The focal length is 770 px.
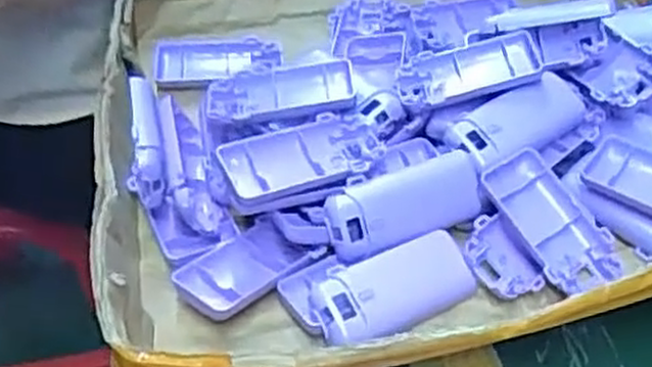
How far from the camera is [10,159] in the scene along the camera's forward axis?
0.895m

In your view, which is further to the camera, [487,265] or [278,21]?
[278,21]

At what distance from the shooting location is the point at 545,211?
457mm

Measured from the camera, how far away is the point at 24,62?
0.833 meters

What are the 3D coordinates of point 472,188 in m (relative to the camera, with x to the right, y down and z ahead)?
(0.090, 0.003, 0.459)

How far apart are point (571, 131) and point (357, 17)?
9.09 inches

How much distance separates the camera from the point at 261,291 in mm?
439

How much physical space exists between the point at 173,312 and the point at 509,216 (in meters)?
0.201

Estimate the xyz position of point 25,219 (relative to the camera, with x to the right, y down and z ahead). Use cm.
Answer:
(-35.4, 4.1, 97.3)

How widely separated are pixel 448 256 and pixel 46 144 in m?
0.570

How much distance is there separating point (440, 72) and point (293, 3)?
0.654 ft

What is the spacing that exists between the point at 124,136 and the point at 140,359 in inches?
7.77

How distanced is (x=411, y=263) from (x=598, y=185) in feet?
0.424

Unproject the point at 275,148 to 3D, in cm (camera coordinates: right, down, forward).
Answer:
(-2.8, -2.1, 46.4)

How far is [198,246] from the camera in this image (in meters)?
0.478

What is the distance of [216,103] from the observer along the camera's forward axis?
0.523m

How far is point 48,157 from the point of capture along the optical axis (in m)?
0.877

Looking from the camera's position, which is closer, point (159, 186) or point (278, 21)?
point (159, 186)

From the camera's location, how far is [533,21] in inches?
20.18

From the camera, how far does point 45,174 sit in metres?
0.895
